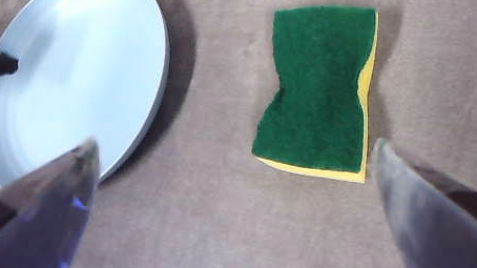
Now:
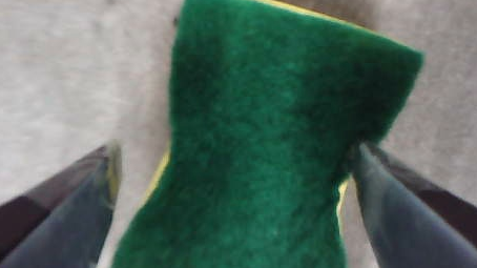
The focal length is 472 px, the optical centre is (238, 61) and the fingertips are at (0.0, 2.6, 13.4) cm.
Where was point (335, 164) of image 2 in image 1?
[348, 68]
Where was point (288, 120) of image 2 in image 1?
[321, 52]
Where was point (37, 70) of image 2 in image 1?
[222, 77]
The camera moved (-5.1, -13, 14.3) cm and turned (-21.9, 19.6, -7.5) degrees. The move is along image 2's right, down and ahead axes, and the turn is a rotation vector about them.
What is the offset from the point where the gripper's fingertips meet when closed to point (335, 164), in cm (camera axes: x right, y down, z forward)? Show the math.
In image 1: (348, 68)
Lens distortion: small
Corrected for the turn = (348, 68) rotated by (21.9, -19.6, 7.5) degrees = (195, -116)
Parallax in y = -116 − 164 = -280 px
Pixels from centre = -116 − 61 = -177 px
Depth = (focal length × move down − pixels from centre × move ahead) ÷ parallax = (472 × (-13) − (-177) × 14.3) ÷ (-280) = (-6136 − (-2531.1)) ÷ (-280) = -3604.9 ÷ (-280) = 12.9 cm
Right of the camera = (x − centre x) × depth ÷ focal length = (335 − 238) × 12.9 ÷ 472 = 2.7 cm
Down from the camera = (y − centre y) × depth ÷ focal length = (164 − 61) × 12.9 ÷ 472 = 2.8 cm
From the fingertips = (right, down, depth) − fingertips = (2.7, 2.8, 12.9) − (0.0, 2.6, 13.4) = (2.7, 0.2, -0.5) cm
Would closing now pinch that exact spot? maybe
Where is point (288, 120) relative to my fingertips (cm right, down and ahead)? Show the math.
In image 1: (321, 52)
Lens distortion: small
Corrected for the turn = (321, 52) rotated by (21.9, -19.6, 7.5) degrees = (170, -139)
Parallax in y = -139 − 120 = -259 px
Pixels from centre = -139 − 61 = -200 px
Depth = (focal length × move down − pixels from centre × move ahead) ÷ parallax = (472 × (-13) − (-200) × 14.3) ÷ (-259) = (-6136 − (-2860)) ÷ (-259) = -3276 ÷ (-259) = 12.6 cm
Right of the camera = (x − centre x) × depth ÷ focal length = (288 − 238) × 12.6 ÷ 472 = 1.3 cm
Down from the camera = (y − centre y) × depth ÷ focal length = (120 − 61) × 12.6 ÷ 472 = 1.6 cm
From the fingertips = (right, down, depth) − fingertips = (1.3, 1.6, 12.6) − (0.0, 2.6, 13.4) = (1.3, -1.0, -0.8) cm
Would closing now pinch that exact spot? maybe
